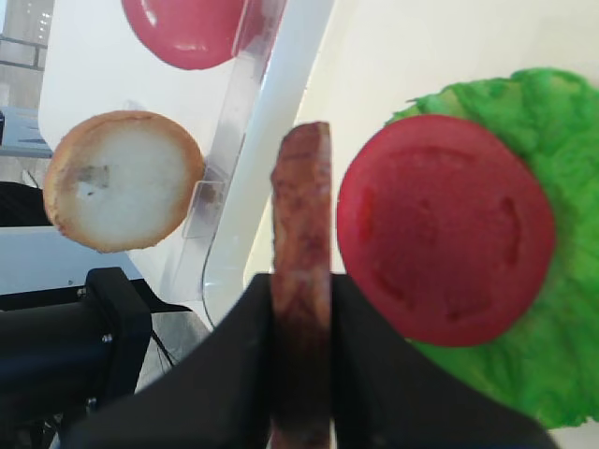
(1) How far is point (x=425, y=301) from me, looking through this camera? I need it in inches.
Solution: The distance from the camera to point (x=425, y=301) is 6.5 inches.
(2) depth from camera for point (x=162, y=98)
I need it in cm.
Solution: The camera is separated from point (x=162, y=98) by 37.7 centimeters.
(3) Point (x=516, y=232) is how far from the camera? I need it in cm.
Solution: From the viewpoint of this photo, point (x=516, y=232) is 14.2 centimeters away.
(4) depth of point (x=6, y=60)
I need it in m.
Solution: Along the camera's viewing axis, point (x=6, y=60) is 3.093 meters out.
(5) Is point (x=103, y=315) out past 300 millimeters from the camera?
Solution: yep
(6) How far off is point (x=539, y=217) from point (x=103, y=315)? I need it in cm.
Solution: The distance separating point (x=103, y=315) and point (x=539, y=217) is roughly 39.8 centimeters.
